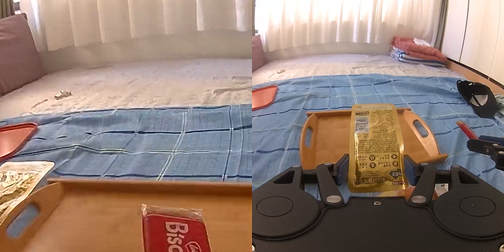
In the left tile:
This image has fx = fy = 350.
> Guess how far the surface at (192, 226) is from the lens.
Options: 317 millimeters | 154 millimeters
154 millimeters
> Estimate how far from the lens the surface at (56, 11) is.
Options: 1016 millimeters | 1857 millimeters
1857 millimeters
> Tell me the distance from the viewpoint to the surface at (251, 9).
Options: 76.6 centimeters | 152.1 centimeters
152.1 centimeters
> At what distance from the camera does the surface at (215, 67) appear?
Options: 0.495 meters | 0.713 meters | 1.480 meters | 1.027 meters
1.480 meters
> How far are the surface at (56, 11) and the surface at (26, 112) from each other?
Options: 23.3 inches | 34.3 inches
34.3 inches
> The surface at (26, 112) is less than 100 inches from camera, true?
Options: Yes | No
Yes
